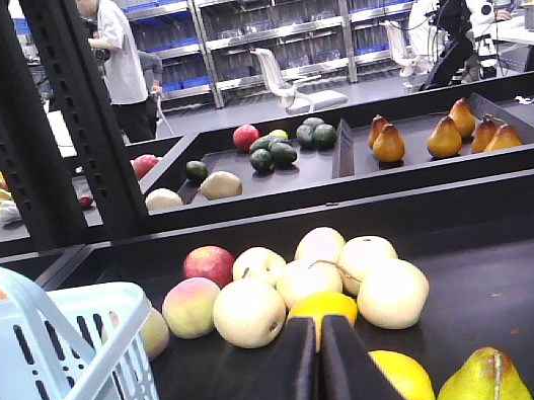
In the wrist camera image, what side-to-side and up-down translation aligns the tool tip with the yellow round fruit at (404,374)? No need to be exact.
8 cm to the right, 21 cm down
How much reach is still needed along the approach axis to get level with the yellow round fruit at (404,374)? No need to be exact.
around 26 cm
